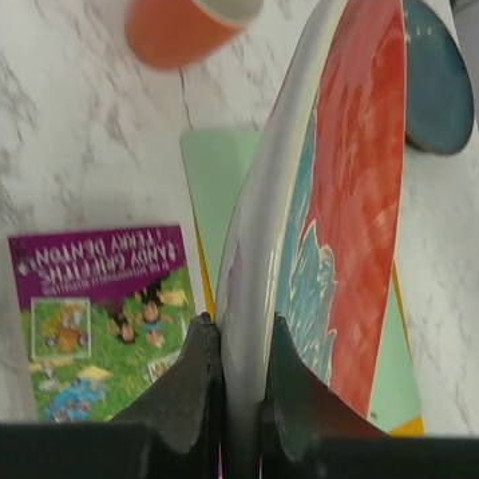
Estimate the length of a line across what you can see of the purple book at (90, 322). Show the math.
Real size ~ 12.4 cm
Opposite edges: (22, 333), (193, 307)
Size in pixels = sqrt((193 - 22)**2 + (333 - 307)**2) = 173 px
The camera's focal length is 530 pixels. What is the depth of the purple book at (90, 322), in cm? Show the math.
Distance from the camera = focal length * real size / size in pixels = 530 * 12.4 / 173 = 38.0 cm
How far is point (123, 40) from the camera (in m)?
0.432
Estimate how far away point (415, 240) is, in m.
0.633
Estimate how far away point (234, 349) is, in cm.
10.3
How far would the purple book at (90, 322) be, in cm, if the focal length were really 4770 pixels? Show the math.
Distance from the camera = focal length * real size / size in pixels = 4770 * 12.4 / 173 = 341.9 cm
